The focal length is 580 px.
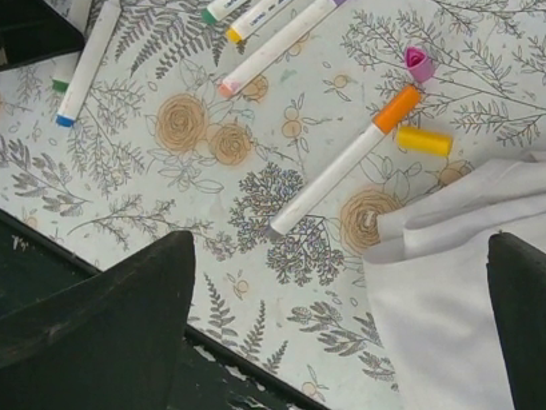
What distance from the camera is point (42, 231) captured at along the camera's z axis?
434 millimetres

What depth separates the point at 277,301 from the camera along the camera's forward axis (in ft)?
1.170

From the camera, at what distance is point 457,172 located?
0.317 meters

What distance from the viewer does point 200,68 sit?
1.284 ft

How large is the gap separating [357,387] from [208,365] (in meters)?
0.095

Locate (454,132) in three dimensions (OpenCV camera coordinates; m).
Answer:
(0.104, -0.041, 0.319)

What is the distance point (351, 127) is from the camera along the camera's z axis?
345 millimetres

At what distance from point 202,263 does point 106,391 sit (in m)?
0.279

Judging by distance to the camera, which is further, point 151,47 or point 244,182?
point 151,47

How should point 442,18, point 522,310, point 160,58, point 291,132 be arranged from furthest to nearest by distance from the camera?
point 160,58, point 291,132, point 442,18, point 522,310

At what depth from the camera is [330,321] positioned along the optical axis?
0.342m

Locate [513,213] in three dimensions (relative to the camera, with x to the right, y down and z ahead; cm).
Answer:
(12.3, 0.4, 28.6)

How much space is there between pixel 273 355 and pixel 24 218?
21.4cm

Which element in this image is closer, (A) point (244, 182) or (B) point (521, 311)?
(B) point (521, 311)

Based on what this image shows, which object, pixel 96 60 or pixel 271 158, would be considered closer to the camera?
pixel 271 158

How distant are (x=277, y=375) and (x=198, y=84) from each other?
19.3cm

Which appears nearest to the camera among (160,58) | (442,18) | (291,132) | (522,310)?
(522,310)

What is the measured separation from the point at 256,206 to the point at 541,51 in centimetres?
19.1

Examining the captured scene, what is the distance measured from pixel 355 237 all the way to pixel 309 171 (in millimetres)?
50

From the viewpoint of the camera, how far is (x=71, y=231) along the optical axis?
1.390ft

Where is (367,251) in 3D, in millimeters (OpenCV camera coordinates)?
(50, 24, 300)

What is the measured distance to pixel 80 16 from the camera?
43.2cm

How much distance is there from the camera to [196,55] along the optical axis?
0.393 metres
